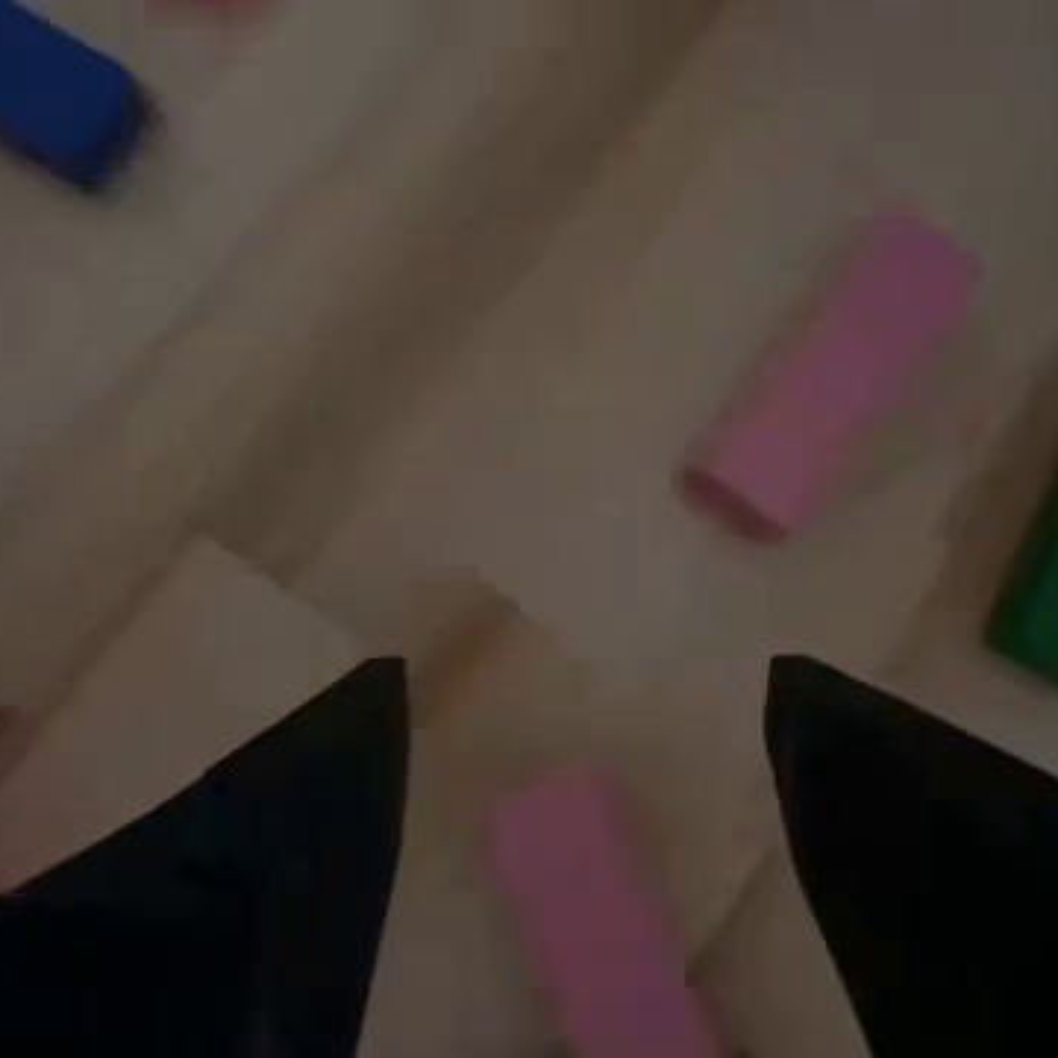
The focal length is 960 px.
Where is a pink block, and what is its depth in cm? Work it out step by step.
Pixel: (592, 912)
Edge pixels: (534, 959), (666, 902)
Size in pixels = sqrt((666 - 534)^2 + (959 - 902)^2) = 144 px
Real size ≈ 3.0 cm
Distance = focal length * real size / size in pixels = 960 * 3.0 / 144 = 20.0 cm
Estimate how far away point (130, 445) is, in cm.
20.5
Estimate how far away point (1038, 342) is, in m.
0.22
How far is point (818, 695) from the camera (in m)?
0.09
